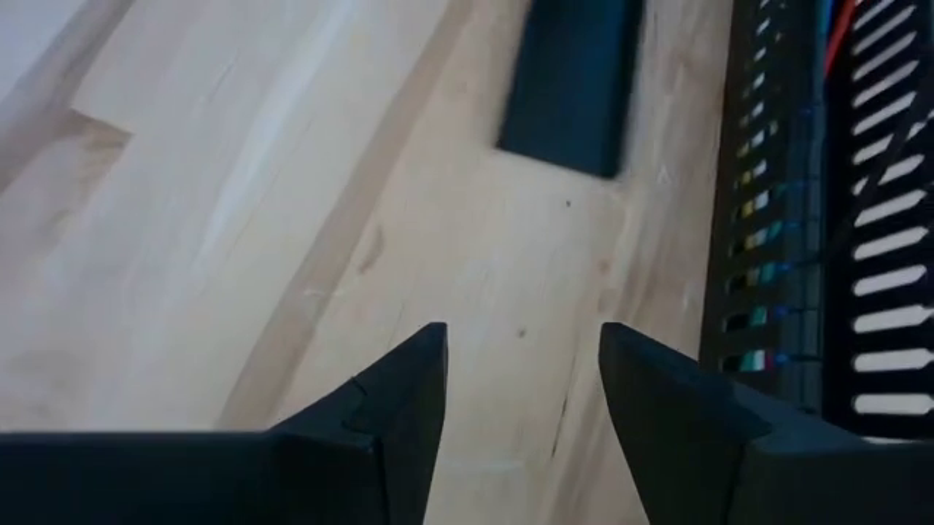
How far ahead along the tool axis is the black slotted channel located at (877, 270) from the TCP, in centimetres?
6.1 cm
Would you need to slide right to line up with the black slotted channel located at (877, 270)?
yes
